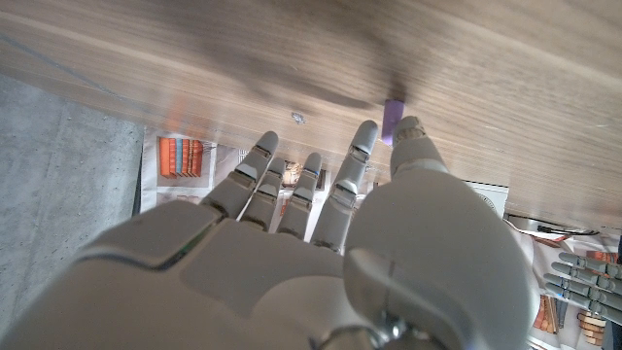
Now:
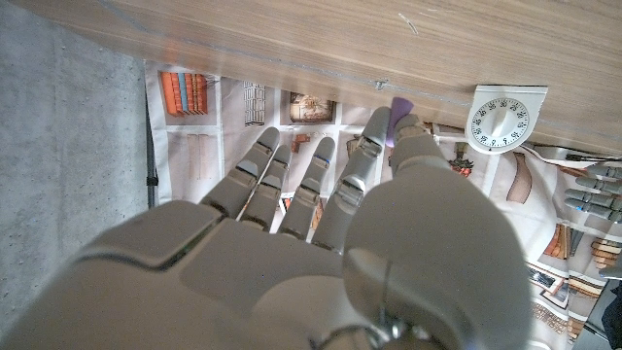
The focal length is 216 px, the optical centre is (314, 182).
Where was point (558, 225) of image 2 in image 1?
[542, 296]
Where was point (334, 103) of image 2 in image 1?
[324, 172]
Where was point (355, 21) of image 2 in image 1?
[342, 137]
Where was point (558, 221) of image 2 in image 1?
[541, 292]
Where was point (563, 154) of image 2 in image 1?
[534, 225]
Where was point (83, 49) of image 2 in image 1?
[88, 118]
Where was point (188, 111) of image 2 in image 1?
[181, 173]
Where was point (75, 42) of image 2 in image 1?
[82, 113]
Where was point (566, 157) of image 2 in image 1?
[537, 228]
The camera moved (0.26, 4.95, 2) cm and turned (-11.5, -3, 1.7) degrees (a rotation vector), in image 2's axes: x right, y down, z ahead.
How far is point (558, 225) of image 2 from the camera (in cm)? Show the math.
In image 1: (542, 296)
Lens distortion: small, but non-square pixels can throw off triangulation
Estimated depth ~ 69.5 cm
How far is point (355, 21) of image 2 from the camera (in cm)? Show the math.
In image 1: (342, 137)
Lens distortion: small, but non-square pixels can throw off triangulation
Estimated depth ~ 21.7 cm
